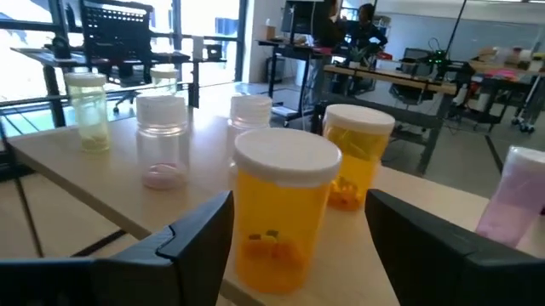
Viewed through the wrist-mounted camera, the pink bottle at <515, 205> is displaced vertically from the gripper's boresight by thirty-five millimetres down.
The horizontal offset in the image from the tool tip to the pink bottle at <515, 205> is one hundred thirty-seven millimetres to the right.
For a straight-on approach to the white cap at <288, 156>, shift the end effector seven millimetres to the left and eighteen millimetres up.
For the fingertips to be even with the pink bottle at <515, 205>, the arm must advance fifty-two millimetres.
